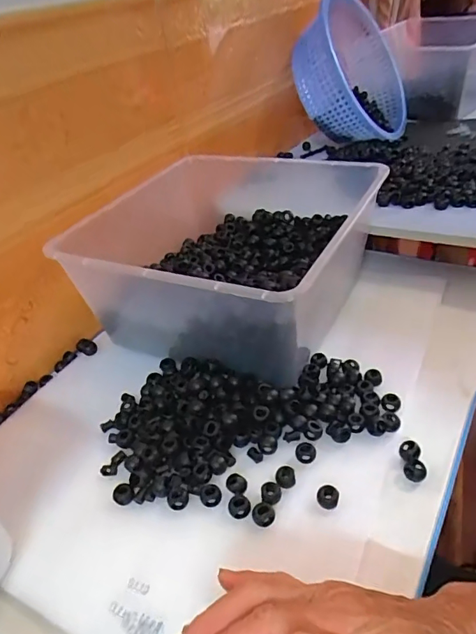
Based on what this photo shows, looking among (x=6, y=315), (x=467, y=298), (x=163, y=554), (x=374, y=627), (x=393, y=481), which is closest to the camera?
(x=374, y=627)

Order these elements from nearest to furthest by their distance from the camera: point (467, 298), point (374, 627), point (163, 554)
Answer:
1. point (374, 627)
2. point (163, 554)
3. point (467, 298)

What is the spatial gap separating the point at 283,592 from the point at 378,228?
1.535 feet

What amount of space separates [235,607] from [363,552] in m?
0.13

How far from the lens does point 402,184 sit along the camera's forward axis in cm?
67.1

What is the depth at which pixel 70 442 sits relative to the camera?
45.0 centimetres

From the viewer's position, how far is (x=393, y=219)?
617mm

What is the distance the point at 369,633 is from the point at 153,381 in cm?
32.0

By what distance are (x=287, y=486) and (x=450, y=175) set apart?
53.2cm

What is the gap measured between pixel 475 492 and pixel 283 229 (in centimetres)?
77.6

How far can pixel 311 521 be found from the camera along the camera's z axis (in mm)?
362

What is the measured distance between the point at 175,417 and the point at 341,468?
162 millimetres

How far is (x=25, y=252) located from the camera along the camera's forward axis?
0.61 meters

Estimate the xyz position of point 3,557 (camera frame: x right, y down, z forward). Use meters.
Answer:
(-0.179, 0.183, 0.351)

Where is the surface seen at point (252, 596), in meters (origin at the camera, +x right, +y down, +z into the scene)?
(0.008, 0.157, 0.258)

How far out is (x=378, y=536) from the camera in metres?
0.35

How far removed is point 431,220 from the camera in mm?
604

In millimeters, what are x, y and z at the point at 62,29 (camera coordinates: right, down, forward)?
(-185, -303, 486)

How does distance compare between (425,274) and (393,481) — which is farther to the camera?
(425,274)

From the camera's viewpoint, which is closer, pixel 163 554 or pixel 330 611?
pixel 330 611

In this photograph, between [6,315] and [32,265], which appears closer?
[6,315]

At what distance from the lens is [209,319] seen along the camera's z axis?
1.407ft

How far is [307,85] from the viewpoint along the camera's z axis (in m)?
0.84
